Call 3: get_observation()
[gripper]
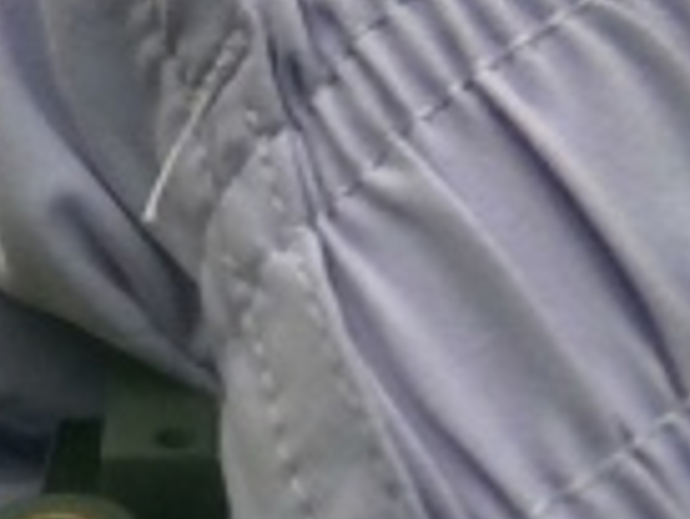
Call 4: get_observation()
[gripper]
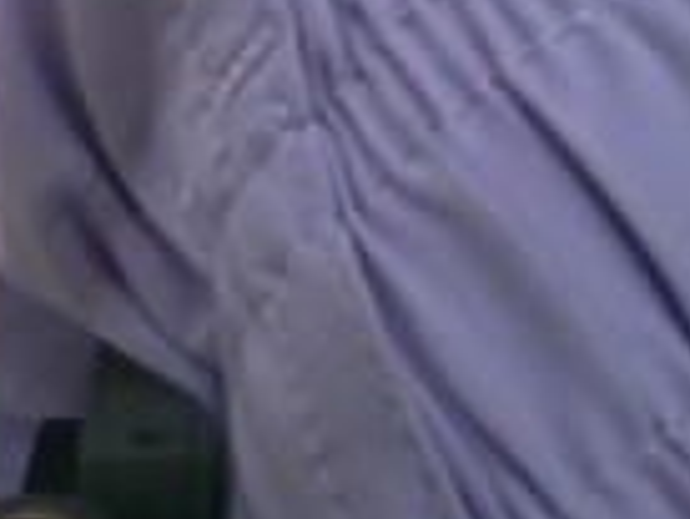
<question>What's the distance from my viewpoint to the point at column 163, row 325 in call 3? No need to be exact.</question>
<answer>3 inches</answer>
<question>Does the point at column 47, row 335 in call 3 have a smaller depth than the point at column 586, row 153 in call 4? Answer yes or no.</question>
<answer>no</answer>
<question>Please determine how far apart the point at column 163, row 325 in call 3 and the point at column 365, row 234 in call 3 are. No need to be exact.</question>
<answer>1 inch</answer>
